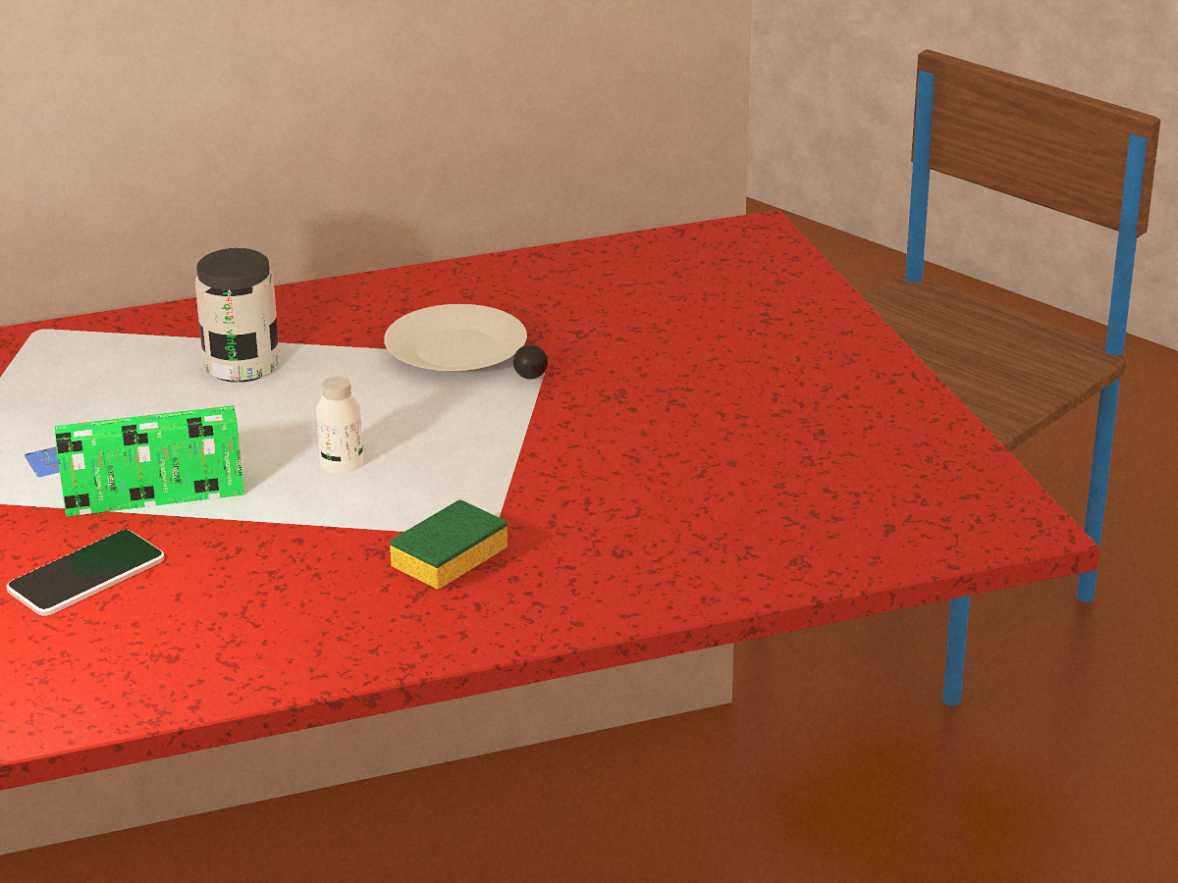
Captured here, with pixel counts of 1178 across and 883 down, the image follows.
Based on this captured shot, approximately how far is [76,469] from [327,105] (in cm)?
73.6

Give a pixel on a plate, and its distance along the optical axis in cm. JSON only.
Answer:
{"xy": [455, 337], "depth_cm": 284.3}

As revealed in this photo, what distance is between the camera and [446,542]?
240.8 cm

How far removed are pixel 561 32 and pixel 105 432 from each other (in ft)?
3.009

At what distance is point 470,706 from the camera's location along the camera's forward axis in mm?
3571

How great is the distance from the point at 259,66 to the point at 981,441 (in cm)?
101.7

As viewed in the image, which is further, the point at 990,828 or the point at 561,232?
the point at 990,828

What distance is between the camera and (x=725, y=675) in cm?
369.9

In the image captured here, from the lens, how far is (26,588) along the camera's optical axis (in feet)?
7.825

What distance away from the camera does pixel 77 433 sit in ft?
8.149

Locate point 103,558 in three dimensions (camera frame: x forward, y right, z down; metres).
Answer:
(2.430, -0.489, 0.118)

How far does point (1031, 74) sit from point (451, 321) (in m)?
2.167

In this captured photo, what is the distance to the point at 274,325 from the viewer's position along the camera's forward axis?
2.754 meters

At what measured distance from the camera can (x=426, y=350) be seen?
110.81 inches

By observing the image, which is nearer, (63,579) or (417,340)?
(63,579)

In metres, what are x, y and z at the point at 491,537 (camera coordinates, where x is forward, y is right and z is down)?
(2.429, -0.098, 0.096)

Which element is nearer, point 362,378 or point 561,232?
point 362,378

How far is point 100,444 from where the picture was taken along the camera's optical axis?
2481mm

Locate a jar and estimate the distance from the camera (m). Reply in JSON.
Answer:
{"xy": [237, 315], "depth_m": 2.711}
